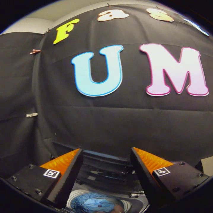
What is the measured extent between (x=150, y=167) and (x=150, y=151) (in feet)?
1.55

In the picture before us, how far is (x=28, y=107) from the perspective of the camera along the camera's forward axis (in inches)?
26.62

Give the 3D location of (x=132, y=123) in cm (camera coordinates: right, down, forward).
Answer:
(13.1, 9.9, 47.6)

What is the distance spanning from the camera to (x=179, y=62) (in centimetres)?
32.8

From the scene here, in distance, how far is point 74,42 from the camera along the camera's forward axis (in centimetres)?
53.5

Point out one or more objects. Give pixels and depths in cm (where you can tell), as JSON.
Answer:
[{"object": "black cloth wall", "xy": [122, 124], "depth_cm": 49.8}, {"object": "washing machine", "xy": [135, 204]}, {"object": "raised lid", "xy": [107, 167]}]

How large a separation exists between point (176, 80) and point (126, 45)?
0.33m

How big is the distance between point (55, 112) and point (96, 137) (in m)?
0.39

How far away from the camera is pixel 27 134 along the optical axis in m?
0.63

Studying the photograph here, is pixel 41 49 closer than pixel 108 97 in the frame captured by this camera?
No

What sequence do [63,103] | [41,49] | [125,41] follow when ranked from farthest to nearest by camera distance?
[41,49] > [63,103] > [125,41]

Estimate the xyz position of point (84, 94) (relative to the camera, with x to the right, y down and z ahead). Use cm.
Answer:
(-13.0, -8.0, 56.0)

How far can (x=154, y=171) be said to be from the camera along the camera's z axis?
62mm

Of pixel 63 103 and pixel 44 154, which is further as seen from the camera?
pixel 44 154

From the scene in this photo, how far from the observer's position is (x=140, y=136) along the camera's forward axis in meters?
0.47

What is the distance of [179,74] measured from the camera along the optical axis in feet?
1.13

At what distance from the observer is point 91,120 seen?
1.868 feet

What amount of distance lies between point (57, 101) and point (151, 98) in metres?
0.63
